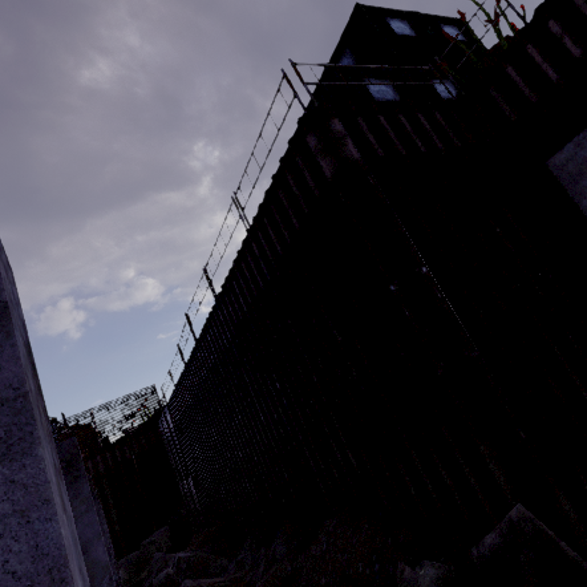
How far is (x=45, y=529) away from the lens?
117 cm

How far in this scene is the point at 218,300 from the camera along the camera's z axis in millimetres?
13222

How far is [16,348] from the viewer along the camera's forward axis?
131 cm

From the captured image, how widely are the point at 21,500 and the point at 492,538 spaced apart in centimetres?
408

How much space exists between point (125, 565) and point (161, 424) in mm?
9972

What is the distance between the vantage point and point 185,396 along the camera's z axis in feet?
68.1

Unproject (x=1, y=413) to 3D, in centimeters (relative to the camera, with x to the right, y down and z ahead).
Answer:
(-74, 29, 124)

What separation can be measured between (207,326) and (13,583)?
45.8ft

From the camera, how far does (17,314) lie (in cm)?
162

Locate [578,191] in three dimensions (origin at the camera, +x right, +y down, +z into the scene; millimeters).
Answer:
(2774, -995, 3743)

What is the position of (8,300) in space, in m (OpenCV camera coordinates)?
(-0.84, 0.01, 1.39)

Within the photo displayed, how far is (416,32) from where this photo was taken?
1185 cm

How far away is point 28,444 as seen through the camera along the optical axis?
1230 mm

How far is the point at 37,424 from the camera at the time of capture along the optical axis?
1.29 metres

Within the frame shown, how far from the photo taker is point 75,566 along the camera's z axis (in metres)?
1.29
